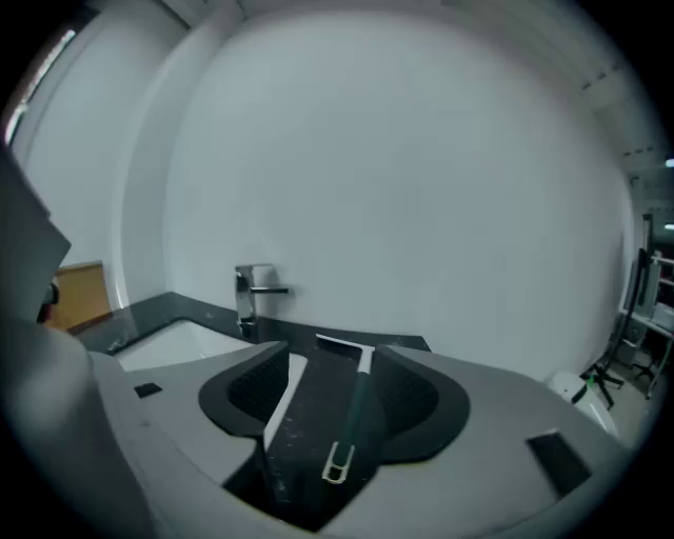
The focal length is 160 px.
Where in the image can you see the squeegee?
(352, 417)

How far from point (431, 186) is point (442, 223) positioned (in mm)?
87

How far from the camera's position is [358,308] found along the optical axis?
377mm

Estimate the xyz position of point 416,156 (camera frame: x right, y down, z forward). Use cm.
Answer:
(17.9, -25.5, 29.8)

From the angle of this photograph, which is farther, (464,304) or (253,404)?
(464,304)

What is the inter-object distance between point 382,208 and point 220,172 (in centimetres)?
48.6

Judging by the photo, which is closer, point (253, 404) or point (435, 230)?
point (253, 404)

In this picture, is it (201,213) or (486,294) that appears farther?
(201,213)

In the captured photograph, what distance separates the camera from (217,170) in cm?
37.5

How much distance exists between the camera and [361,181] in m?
0.329

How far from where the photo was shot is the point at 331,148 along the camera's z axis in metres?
0.326

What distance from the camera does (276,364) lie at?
0.072 meters

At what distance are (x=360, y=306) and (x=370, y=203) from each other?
24.1cm

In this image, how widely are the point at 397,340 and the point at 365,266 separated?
196mm

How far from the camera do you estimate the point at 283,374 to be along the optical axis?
0.261 feet

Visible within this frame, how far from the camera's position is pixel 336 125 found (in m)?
0.314

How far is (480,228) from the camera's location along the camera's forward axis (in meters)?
0.296

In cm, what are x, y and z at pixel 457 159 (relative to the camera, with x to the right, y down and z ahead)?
(28.2, -25.6, 27.9)
